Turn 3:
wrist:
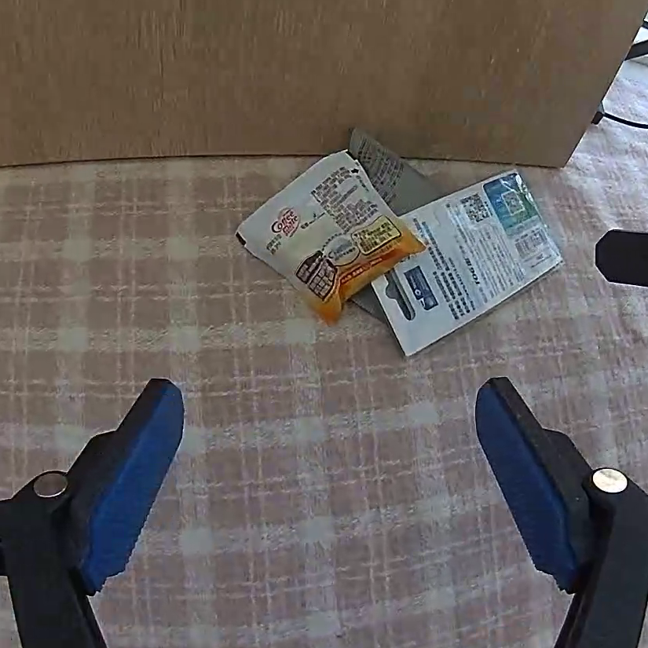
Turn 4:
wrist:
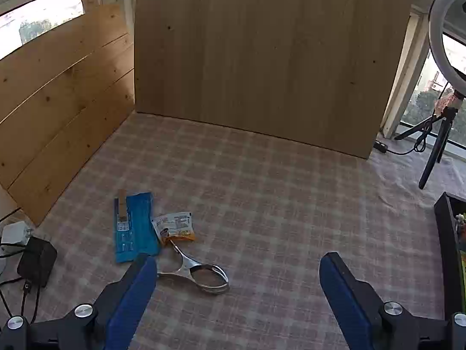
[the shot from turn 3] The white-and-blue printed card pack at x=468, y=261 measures 2.1 in across.
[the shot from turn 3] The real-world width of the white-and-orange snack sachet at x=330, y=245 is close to 2.0 in.
